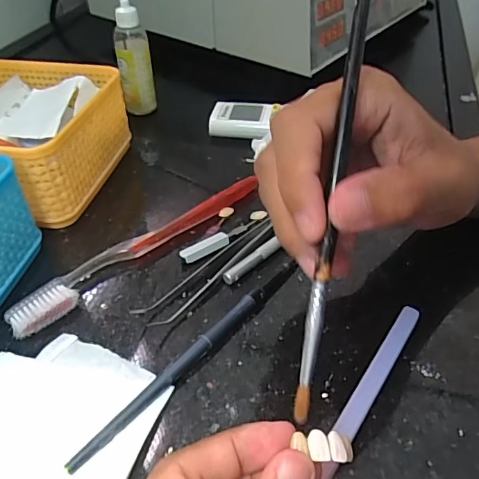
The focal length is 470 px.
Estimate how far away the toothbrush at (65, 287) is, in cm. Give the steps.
Edges: (11, 333), (251, 176)
Physical size across the line of sight: about 18.3 cm
Apparent size = sqrt((251 - 11)^2 + (333 - 176)^2) = 287 px
Depth = focal length * physical size / apparent size = 470 * 18.3 / 287 = 30.0 cm
